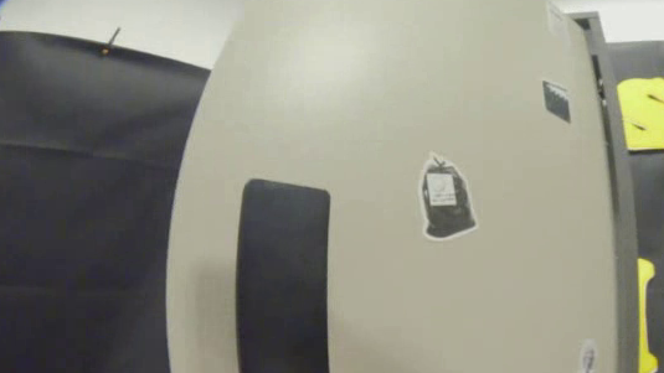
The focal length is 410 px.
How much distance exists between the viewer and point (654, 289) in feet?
0.741

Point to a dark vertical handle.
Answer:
[284, 325]

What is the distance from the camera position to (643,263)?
24.3 cm

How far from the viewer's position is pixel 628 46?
32.7cm

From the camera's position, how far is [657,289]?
224 mm

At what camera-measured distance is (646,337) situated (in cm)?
21.3
